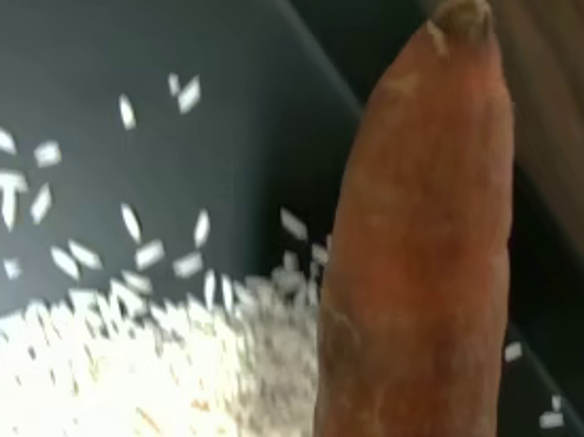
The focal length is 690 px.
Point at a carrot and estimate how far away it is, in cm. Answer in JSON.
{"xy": [415, 281], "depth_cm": 7.1}
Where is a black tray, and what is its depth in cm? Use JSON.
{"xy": [105, 7], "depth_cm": 13.6}
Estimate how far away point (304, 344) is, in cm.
15.9
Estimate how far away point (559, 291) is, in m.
0.15
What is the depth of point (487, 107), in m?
0.07
